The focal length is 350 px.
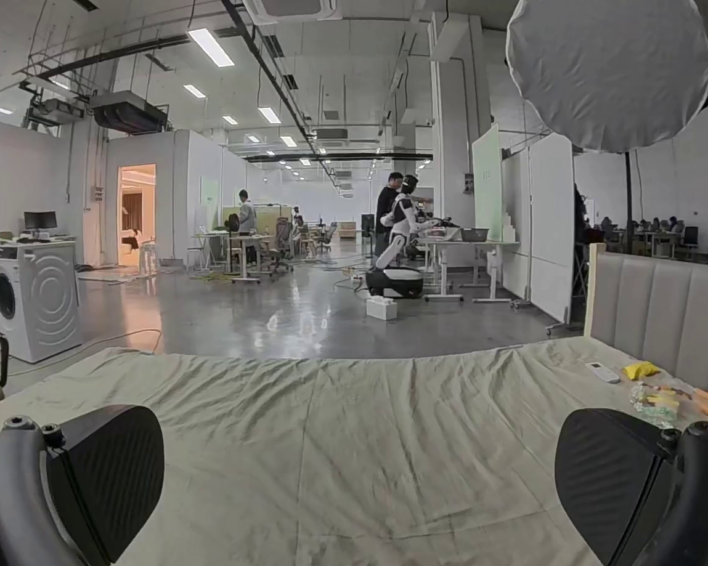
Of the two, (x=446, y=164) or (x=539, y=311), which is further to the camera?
(x=446, y=164)

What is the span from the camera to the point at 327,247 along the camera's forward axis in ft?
23.79

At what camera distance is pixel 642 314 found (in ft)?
3.00

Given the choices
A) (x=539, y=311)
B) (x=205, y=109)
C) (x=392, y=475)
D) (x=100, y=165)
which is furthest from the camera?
(x=205, y=109)

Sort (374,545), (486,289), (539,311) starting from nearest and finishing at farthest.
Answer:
(374,545)
(539,311)
(486,289)

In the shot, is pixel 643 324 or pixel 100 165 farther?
pixel 100 165

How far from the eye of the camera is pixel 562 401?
0.80m

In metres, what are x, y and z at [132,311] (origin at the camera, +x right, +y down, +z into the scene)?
(-2.580, 0.399, 3.592)

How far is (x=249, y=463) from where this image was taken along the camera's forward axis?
2.094 ft

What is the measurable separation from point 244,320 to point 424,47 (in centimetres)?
628.9

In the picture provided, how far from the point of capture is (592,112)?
3.489ft

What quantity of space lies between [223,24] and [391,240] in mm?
4000

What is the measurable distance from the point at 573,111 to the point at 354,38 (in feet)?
21.97

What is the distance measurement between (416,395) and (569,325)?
252.5 cm

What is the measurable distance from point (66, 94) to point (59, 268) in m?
5.96

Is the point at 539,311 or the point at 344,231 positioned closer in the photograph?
the point at 539,311

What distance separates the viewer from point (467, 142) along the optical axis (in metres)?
5.75

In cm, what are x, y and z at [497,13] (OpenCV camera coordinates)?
(269.0, -493.5, 481.7)

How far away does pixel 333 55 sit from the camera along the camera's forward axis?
263.80 inches

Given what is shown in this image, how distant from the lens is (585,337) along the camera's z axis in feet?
4.00

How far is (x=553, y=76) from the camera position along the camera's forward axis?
104.9 cm

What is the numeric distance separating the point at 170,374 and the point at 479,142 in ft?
15.25

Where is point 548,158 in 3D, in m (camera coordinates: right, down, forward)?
(1.854, -1.141, 2.856)
